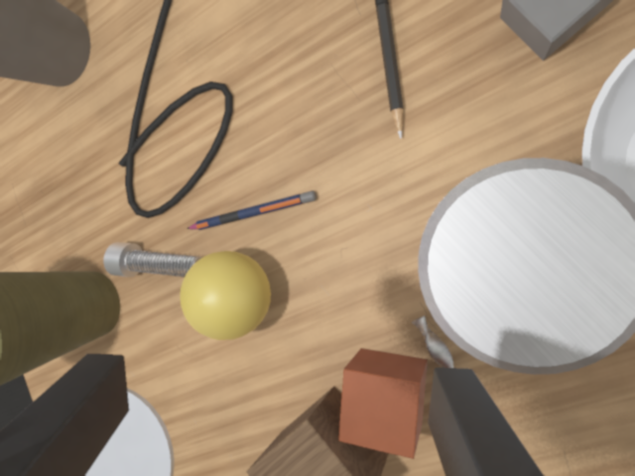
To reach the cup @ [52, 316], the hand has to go left.
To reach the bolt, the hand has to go left.
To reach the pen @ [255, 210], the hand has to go left.
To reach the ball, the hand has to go left.
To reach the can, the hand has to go right.
